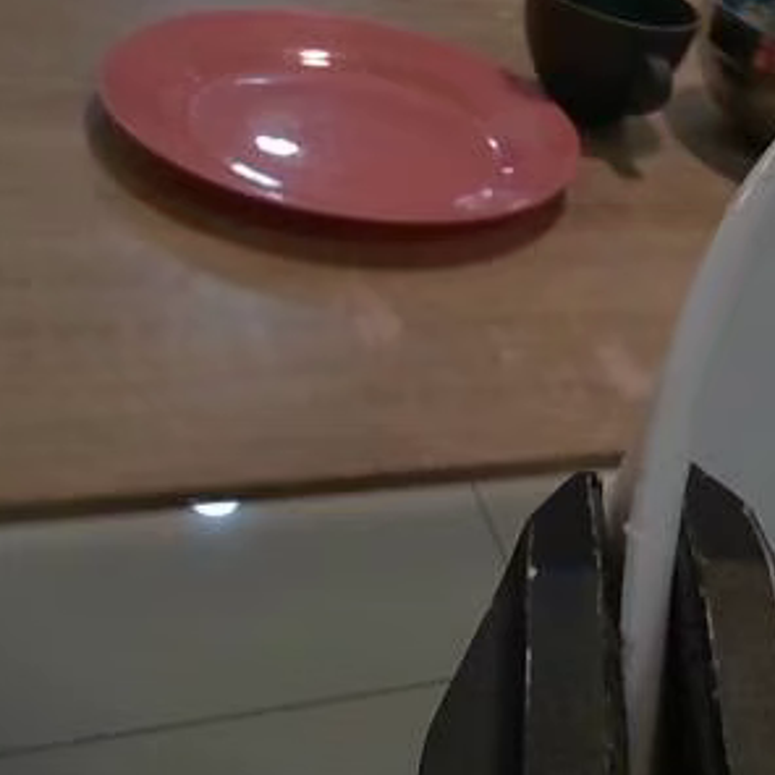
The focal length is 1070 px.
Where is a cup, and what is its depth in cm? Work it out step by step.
Position in the image: (613, 32)
Edge pixels: (524, 22), (671, 71)
Size in pixels = √((671 − 524)² + (71 − 22)²) = 155 px
Real size ≈ 8.2 cm
Depth = focal length × real size / size in pixels = 1070 × 8.2 / 155 = 56.6 cm
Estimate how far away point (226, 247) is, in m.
0.36
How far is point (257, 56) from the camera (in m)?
0.49
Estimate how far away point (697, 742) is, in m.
0.07
